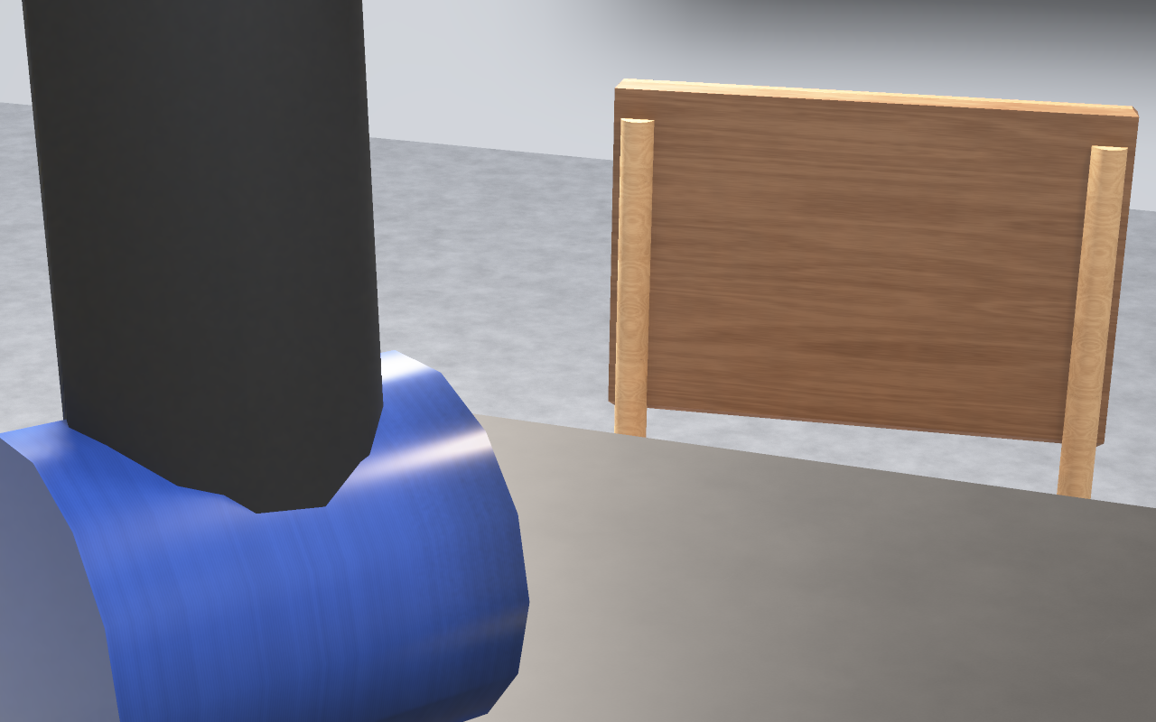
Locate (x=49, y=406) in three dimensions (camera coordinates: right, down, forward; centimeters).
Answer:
(-87.8, 7.6, 333.2)

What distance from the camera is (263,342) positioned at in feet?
1.57

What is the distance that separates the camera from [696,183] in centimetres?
166.8

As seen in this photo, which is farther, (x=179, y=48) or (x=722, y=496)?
(x=722, y=496)

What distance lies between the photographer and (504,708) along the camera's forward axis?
0.81 meters

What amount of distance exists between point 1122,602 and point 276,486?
536mm

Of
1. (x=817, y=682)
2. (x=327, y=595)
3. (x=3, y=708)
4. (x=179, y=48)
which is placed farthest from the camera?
(x=817, y=682)

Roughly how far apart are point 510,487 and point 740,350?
0.70 m

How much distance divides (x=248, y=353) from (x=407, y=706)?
0.11m

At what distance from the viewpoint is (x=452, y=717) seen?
0.54m

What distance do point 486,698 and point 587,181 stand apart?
4333 mm

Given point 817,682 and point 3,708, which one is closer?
point 3,708

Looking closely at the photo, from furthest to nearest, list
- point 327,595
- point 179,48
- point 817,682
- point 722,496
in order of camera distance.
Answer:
point 722,496
point 817,682
point 327,595
point 179,48

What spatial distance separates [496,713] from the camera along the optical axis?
80.7cm

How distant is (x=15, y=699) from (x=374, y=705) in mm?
95

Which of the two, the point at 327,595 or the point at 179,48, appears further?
the point at 327,595

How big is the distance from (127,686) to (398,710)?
8.1 cm

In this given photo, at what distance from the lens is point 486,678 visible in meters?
0.53

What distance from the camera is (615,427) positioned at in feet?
5.73

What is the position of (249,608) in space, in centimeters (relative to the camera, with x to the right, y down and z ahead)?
(-7.9, 5.9, 48.0)

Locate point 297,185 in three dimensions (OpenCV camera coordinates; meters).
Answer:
(-0.066, -0.042, 0.475)

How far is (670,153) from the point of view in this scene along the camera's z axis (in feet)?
5.46

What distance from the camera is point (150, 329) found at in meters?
0.47
